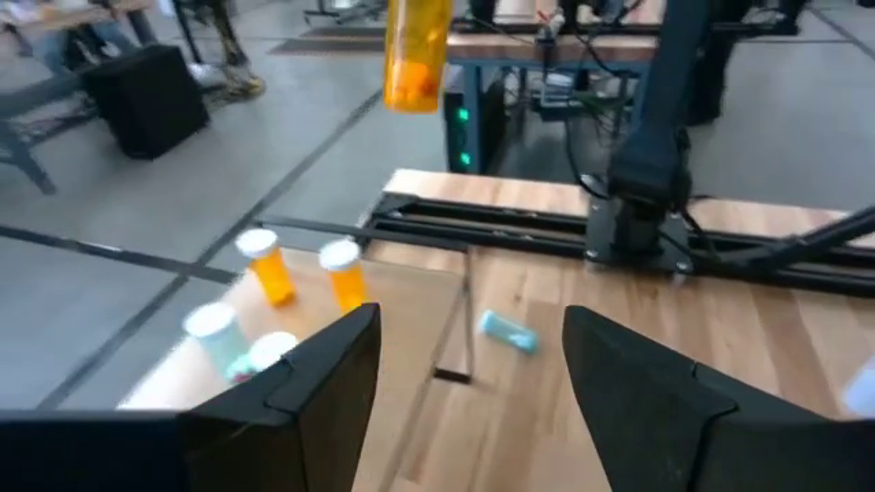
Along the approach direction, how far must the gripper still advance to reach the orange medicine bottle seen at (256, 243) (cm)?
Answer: 21.5
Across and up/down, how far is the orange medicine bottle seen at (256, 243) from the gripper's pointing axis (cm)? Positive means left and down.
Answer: [14.8, 5.3]
